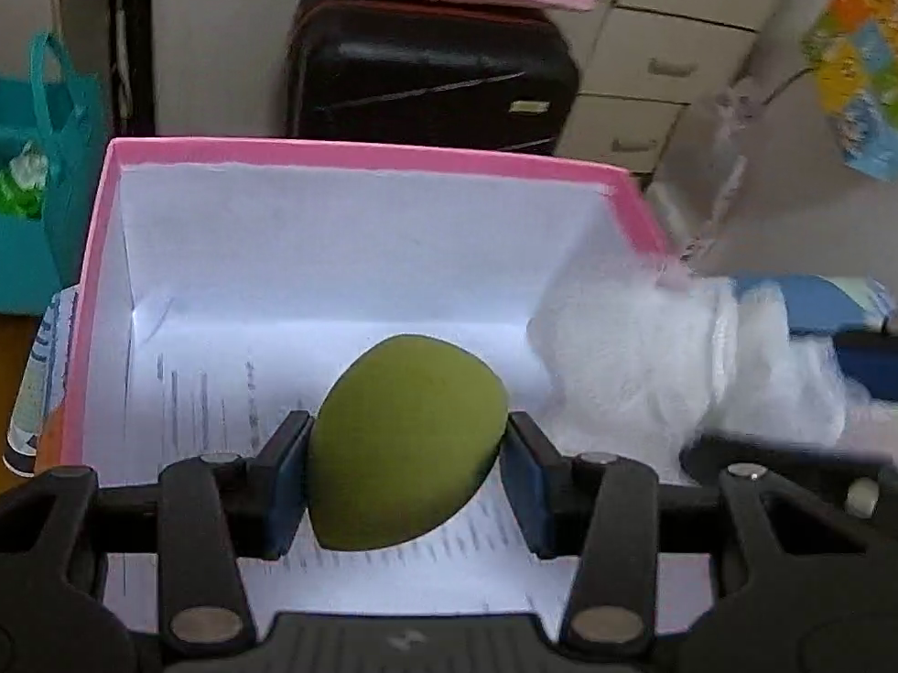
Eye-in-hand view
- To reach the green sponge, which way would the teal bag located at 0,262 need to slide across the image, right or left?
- right
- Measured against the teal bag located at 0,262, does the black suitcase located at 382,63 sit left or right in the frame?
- right
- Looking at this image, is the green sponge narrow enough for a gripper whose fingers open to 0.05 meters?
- yes
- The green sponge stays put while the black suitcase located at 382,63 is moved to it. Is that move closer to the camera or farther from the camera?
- closer
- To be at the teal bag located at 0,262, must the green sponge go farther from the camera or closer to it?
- farther
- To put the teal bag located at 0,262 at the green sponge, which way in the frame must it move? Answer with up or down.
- down
